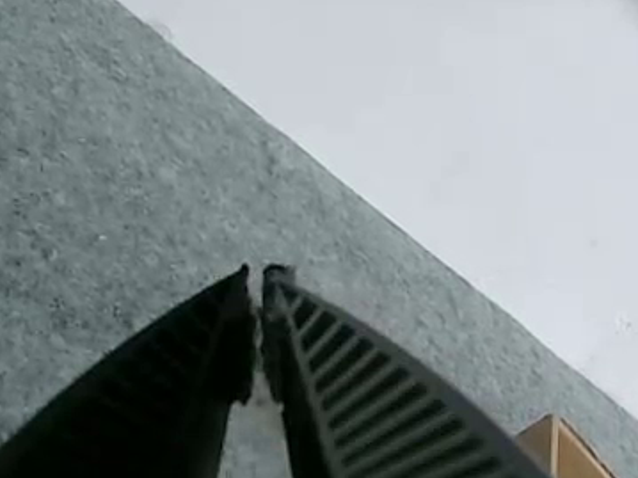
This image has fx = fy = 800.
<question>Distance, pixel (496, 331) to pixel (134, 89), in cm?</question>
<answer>29.4 centimetres.</answer>
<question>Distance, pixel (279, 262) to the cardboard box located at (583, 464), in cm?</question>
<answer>18.7 centimetres.</answer>
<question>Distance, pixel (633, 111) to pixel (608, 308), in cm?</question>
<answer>16.0 centimetres.</answer>
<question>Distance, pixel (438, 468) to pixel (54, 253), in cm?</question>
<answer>21.3 centimetres.</answer>
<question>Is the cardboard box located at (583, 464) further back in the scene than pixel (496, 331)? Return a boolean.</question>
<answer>False</answer>
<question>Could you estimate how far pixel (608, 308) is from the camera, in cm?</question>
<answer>57.5 centimetres.</answer>
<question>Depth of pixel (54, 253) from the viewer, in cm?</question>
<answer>27.6 centimetres.</answer>
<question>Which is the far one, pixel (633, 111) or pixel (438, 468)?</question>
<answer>Pixel (633, 111).</answer>
